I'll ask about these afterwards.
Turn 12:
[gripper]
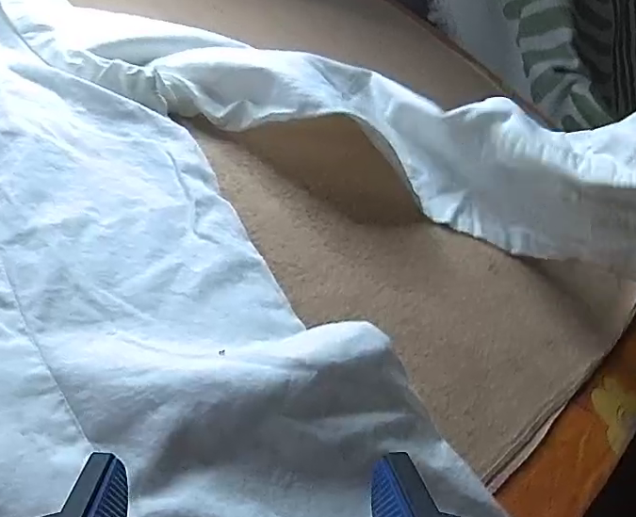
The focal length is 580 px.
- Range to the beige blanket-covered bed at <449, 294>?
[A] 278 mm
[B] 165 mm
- [A] 278 mm
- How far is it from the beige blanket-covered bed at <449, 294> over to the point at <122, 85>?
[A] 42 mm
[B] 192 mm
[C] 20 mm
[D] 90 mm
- [B] 192 mm
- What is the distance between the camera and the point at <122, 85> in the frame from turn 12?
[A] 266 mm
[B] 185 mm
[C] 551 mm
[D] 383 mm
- [A] 266 mm
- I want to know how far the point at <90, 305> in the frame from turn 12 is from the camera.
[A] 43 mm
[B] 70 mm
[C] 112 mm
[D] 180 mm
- [D] 180 mm
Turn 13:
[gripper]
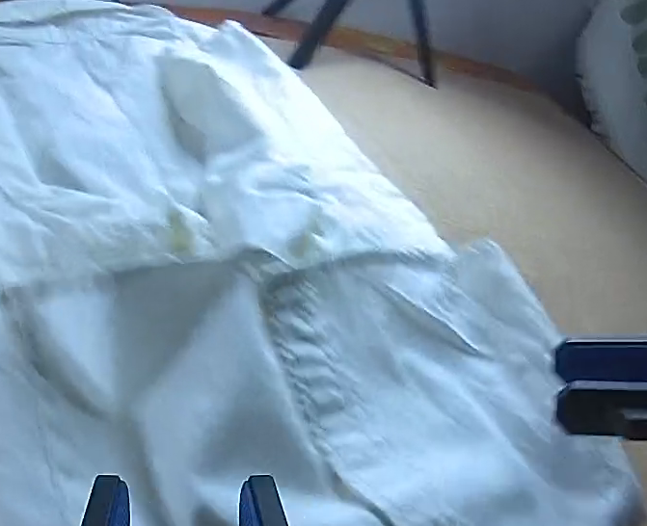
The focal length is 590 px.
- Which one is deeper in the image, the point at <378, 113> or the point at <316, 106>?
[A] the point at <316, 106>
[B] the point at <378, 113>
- [B] the point at <378, 113>
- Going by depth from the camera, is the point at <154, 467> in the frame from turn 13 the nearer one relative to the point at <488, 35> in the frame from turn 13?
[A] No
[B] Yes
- [B] Yes
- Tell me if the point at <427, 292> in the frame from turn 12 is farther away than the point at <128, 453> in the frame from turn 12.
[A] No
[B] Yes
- [B] Yes
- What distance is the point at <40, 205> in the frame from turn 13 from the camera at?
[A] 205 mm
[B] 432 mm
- [A] 205 mm
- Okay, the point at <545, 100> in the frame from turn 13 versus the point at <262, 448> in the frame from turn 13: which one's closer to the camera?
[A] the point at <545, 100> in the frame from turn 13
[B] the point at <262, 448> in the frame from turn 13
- [B] the point at <262, 448> in the frame from turn 13
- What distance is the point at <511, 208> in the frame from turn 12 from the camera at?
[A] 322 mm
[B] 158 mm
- [A] 322 mm
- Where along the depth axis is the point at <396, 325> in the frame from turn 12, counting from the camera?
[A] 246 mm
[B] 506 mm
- [A] 246 mm
